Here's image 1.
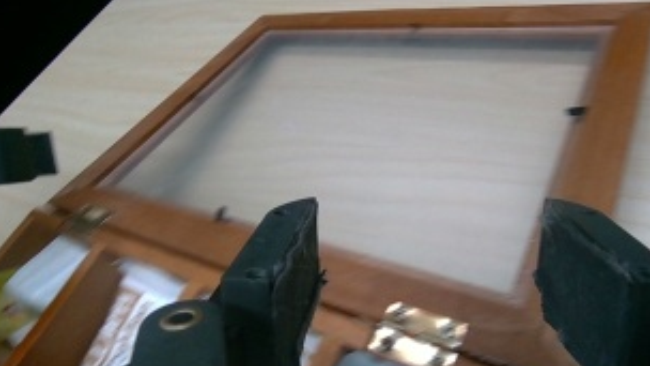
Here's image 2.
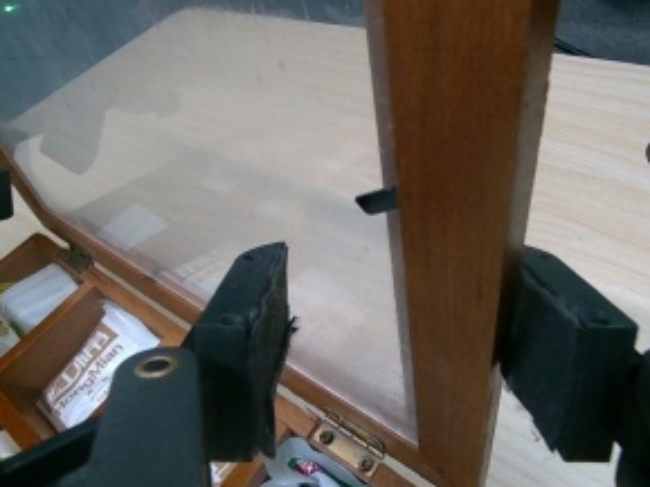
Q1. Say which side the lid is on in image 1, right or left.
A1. right

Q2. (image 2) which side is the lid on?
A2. left

